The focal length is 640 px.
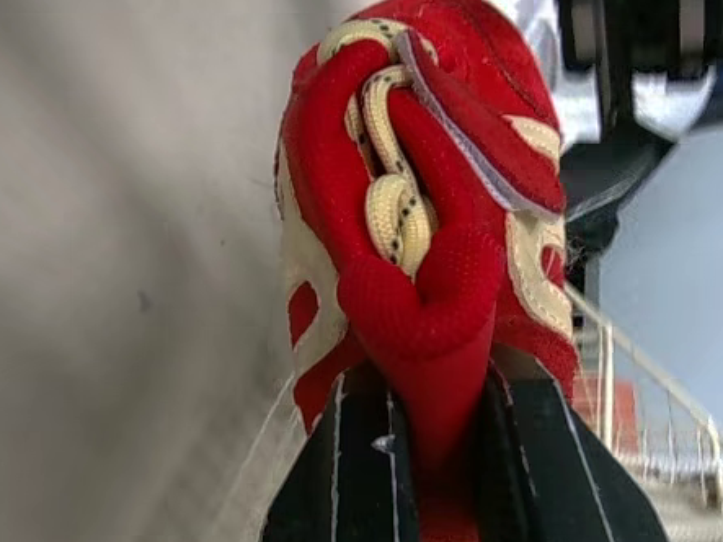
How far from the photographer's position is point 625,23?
218mm

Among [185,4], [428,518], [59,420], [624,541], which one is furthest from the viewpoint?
[185,4]

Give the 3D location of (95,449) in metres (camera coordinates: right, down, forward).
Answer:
(-0.092, 0.062, 0.219)

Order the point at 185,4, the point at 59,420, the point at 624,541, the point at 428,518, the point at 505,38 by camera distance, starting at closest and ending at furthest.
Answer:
1. the point at 624,541
2. the point at 428,518
3. the point at 505,38
4. the point at 59,420
5. the point at 185,4

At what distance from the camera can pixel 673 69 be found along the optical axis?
0.713ft

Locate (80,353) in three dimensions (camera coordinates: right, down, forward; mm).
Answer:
(-97, 29, 220)

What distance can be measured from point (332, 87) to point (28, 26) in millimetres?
170

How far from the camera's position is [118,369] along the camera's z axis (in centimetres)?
23.2

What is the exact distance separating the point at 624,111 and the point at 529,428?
19.9 cm

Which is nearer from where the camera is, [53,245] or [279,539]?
[279,539]

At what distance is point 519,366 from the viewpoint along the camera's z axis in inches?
3.22

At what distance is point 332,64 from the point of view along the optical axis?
10.8 centimetres

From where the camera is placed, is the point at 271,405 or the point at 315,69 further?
the point at 271,405

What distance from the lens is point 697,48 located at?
0.687ft

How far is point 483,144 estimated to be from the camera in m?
0.102

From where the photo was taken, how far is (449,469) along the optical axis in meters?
0.081

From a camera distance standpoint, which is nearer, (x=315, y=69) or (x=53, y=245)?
(x=315, y=69)

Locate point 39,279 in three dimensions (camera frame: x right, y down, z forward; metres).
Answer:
(-0.106, 0.003, 0.211)

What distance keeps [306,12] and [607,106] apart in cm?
22.5

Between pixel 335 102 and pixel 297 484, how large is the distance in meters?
0.062

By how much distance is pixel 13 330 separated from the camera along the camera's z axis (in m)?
0.201

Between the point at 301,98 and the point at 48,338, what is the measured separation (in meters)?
0.149
